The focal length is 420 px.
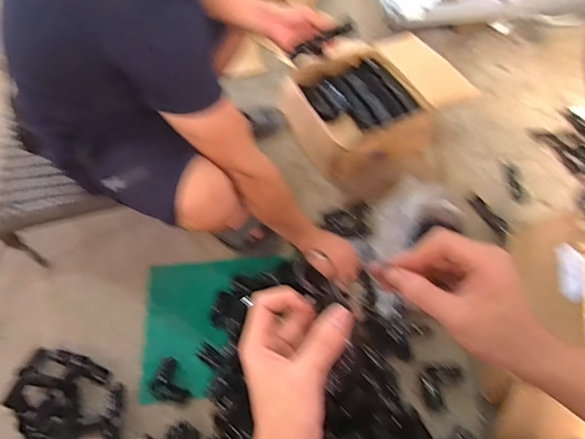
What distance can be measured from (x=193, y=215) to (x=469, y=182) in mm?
788

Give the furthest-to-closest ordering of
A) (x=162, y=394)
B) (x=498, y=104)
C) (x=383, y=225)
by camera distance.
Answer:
1. (x=498, y=104)
2. (x=383, y=225)
3. (x=162, y=394)

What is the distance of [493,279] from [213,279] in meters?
0.716

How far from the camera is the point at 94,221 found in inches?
41.99

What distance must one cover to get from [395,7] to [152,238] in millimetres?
1057

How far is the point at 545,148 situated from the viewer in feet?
3.976

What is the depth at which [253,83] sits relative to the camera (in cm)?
137.0

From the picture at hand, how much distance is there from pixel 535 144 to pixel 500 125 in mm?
105

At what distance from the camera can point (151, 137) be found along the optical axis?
652 millimetres

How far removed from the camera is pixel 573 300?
720 mm

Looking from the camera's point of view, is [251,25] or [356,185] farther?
[356,185]

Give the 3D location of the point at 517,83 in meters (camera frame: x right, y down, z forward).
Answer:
(0.694, -0.424, 1.362)

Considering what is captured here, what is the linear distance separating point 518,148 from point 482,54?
1.263 ft

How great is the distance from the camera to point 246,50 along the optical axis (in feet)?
4.462

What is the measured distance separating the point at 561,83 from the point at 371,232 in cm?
86.2

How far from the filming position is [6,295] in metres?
0.947

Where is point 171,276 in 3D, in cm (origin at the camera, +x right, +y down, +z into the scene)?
(-28.4, 13.3, 95.1)

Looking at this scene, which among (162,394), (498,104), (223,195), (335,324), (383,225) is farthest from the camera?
(498,104)

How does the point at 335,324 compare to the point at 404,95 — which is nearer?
the point at 335,324

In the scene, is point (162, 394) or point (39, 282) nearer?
point (162, 394)

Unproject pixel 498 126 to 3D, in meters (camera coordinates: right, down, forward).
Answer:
(0.592, -0.271, 1.266)

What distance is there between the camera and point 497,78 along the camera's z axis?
1.365 m

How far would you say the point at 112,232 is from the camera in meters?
1.046
